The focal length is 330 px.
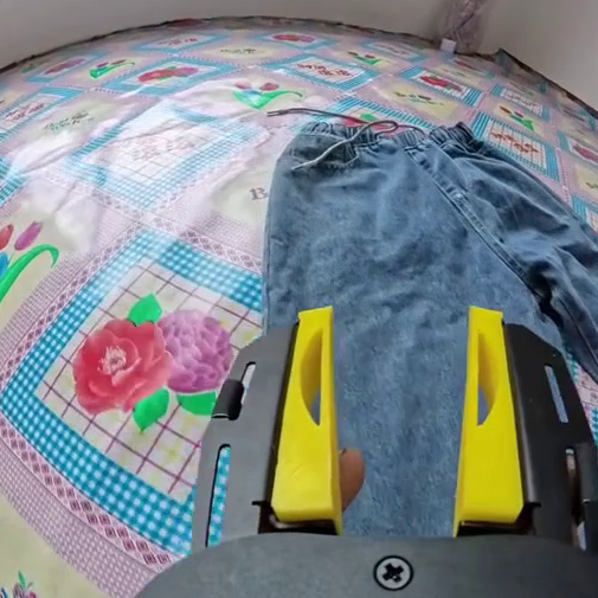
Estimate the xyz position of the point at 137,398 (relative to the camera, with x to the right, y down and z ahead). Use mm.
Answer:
(-136, 77, 261)

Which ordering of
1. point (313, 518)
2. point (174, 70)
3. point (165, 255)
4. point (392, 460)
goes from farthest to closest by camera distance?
point (174, 70) > point (165, 255) > point (392, 460) > point (313, 518)

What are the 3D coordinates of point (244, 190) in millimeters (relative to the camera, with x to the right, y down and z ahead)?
(-75, -138, 427)

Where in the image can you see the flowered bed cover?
[70, 237]

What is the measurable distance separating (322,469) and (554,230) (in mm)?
531

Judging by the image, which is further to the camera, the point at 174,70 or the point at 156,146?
the point at 174,70

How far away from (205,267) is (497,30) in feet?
6.50

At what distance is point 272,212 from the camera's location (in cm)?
36.9

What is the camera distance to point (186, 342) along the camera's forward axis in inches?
11.53

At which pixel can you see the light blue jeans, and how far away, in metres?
(400, 237), 0.359 metres

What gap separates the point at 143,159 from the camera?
0.46 meters

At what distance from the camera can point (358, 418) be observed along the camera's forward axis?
0.773 feet

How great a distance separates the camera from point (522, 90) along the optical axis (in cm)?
105.1

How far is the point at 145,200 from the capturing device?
408 millimetres

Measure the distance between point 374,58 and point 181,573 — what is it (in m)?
1.23

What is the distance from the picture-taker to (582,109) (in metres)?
1.04

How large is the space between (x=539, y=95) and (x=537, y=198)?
1.18 metres

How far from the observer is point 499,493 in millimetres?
54

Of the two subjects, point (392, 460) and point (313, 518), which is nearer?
point (313, 518)
